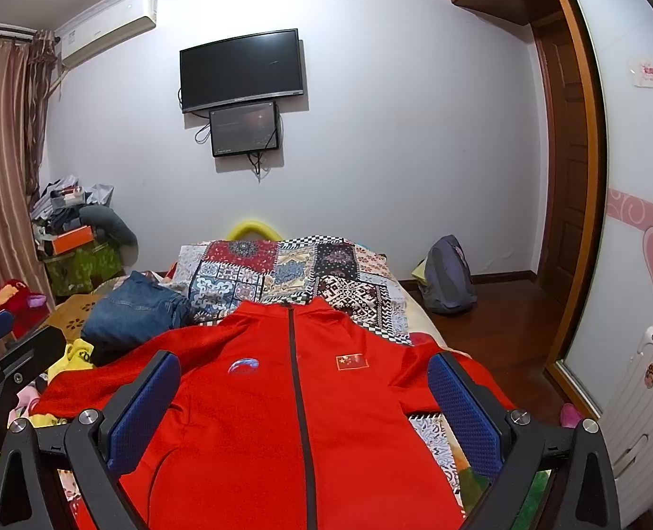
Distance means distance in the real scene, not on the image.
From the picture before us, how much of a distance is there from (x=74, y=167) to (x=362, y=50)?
2.158m

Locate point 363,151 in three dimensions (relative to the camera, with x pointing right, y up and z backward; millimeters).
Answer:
(225, 668, -1627)

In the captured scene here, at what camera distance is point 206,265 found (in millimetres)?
904

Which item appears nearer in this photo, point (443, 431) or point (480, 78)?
point (443, 431)

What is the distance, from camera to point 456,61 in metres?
1.410

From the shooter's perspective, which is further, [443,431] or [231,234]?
[231,234]

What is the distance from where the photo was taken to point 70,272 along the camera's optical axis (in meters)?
1.290

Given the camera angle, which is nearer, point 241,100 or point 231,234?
point 241,100

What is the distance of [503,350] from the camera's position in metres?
1.290

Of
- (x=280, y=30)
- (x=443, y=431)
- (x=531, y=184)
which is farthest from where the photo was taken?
(x=531, y=184)

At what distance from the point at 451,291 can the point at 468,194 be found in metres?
0.664

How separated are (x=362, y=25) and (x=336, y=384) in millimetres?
1878

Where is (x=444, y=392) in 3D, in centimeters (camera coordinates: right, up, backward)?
(4.5, -4.8, -9.7)

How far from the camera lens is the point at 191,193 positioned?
166.2 centimetres

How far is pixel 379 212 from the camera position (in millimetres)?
1769

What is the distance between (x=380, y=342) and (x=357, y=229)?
4.130 ft

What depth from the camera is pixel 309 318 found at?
2.107 feet

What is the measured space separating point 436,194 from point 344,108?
0.772 m

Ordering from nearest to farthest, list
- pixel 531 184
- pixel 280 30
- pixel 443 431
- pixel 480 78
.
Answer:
pixel 443 431 → pixel 280 30 → pixel 480 78 → pixel 531 184

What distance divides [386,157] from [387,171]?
9.0 cm

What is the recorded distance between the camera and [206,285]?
841 mm

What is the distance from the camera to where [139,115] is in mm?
1430

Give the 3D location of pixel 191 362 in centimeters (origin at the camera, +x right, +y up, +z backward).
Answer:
(-26.2, -19.1, -50.7)
